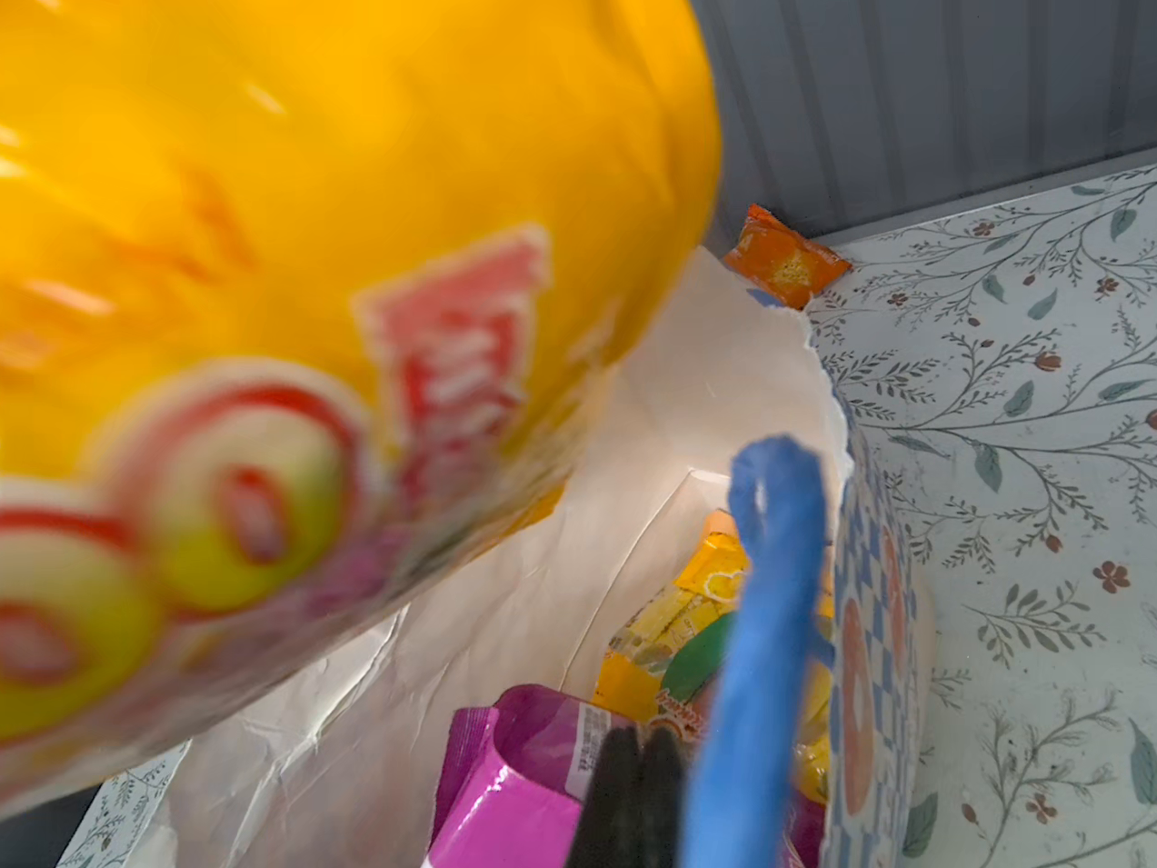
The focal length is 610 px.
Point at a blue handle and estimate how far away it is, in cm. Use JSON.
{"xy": [737, 792], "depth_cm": 7.5}
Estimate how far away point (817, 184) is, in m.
0.599
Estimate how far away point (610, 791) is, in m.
0.078
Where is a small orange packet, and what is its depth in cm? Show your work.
Pixel: (785, 264)
Edges: (739, 234), (824, 288)
Apparent size = sqrt((824 - 739)^2 + (288 - 234)^2) = 101 px
Physical size ≈ 9.4 cm
Distance from the camera = focal length * physical size / apparent size = 610 * 9.4 / 101 = 56.8 cm
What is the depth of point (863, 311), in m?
0.534
